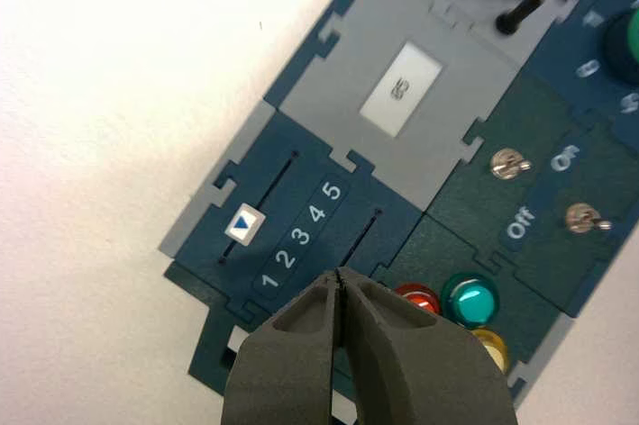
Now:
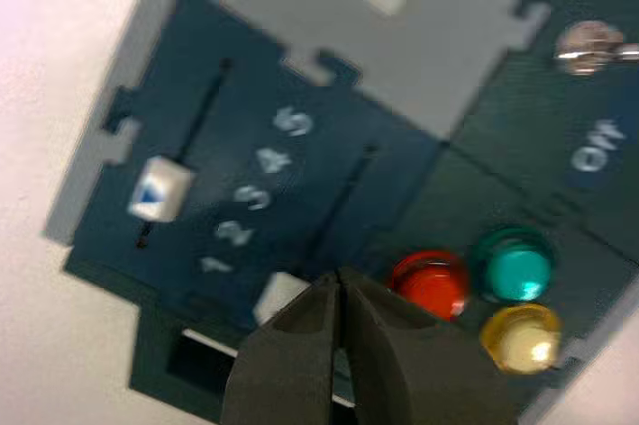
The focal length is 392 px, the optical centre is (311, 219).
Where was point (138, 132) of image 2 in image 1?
[233, 189]
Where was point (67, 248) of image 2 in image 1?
[170, 260]
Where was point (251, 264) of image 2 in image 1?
[293, 283]
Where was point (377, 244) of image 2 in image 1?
[379, 276]
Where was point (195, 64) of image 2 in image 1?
[276, 152]
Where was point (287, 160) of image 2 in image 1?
[323, 214]
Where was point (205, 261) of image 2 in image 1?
[264, 277]
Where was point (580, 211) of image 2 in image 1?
[513, 265]
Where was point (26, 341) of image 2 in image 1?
[120, 329]
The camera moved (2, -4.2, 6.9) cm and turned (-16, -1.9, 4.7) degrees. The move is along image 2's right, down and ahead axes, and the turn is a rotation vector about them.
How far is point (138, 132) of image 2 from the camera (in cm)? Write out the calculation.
Same point in image 1: (233, 189)
Lens distortion: small
Without the rotation = (233, 189) rotated by (16, 1.9, -4.7) degrees = (235, 81)
Disparity in x = 235 - 138 = 97 px
Pixels from centre = 235 - 311 = -76 px
Depth = (focal length * move right - pixels from centre * move ahead) / disparity = (392 * 2 - (-76) * 6.9) / 97 = (784 - (-524.4)) / 97 = 1308.4 / 97 = 13.5 cm
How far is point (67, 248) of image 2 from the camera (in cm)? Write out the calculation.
Same point in image 1: (170, 260)
Lens distortion: small
Without the rotation = (170, 260) rotated by (16, 1.9, -4.7) degrees = (183, 161)
Disparity in x = 183 - 67 = 116 px
Pixels from centre = 183 - 311 = -128 px
Depth = (focal length * move right - pixels from centre * move ahead) / disparity = (392 * 2 - (-128) * 6.9) / 116 = (784 - (-883.2)) / 116 = 1667.2 / 116 = 14.4 cm
